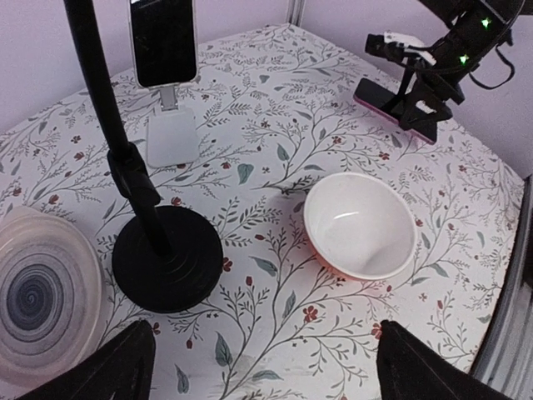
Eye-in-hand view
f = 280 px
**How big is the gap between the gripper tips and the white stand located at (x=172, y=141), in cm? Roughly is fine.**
approximately 31 cm

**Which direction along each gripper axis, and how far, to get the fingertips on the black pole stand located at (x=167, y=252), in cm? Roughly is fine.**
left: 9 cm, down: 7 cm, forward: 14 cm

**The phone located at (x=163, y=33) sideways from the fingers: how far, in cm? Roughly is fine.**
left: 11 cm

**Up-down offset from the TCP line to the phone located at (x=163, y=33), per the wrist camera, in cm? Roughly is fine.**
up: 14 cm

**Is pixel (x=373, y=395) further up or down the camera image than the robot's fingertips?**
down

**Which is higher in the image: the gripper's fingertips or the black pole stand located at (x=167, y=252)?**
the black pole stand located at (x=167, y=252)

